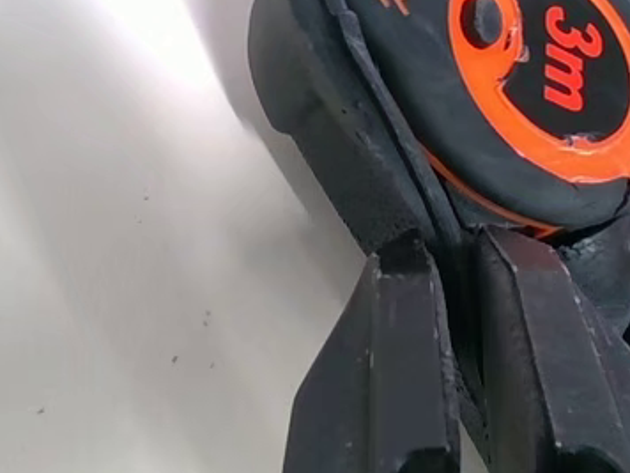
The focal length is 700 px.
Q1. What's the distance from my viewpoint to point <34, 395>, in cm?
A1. 10.8 centimetres

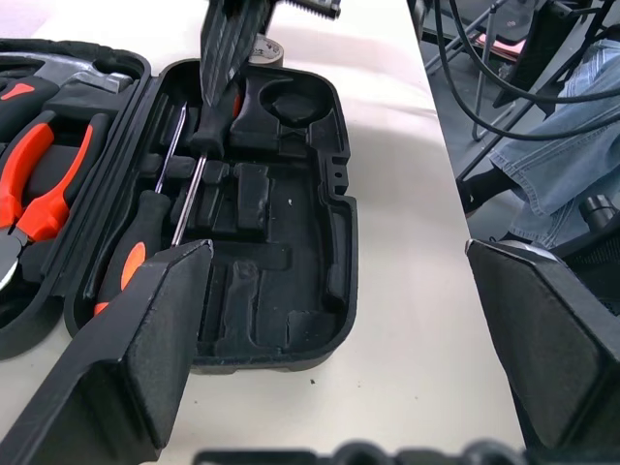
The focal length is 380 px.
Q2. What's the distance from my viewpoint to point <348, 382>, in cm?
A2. 19.4 centimetres

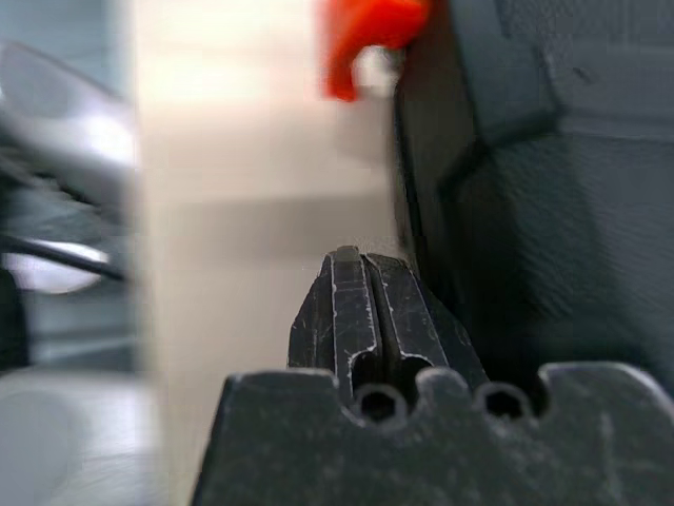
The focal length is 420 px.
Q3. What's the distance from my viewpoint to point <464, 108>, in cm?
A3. 7.0 centimetres

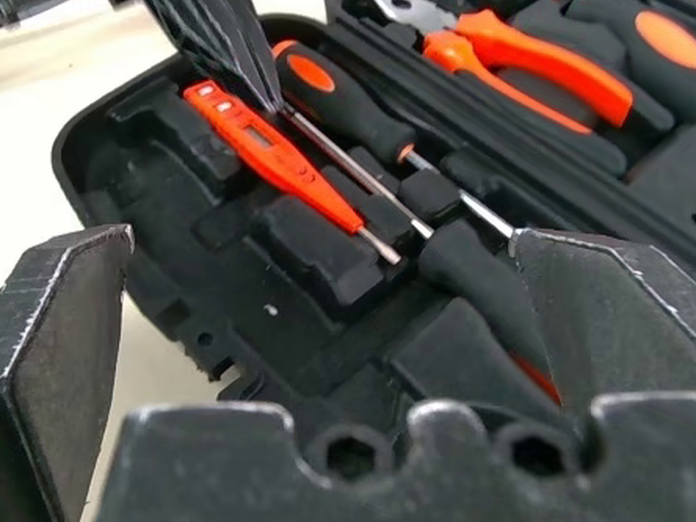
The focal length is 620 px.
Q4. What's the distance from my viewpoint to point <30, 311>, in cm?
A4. 6.4 centimetres

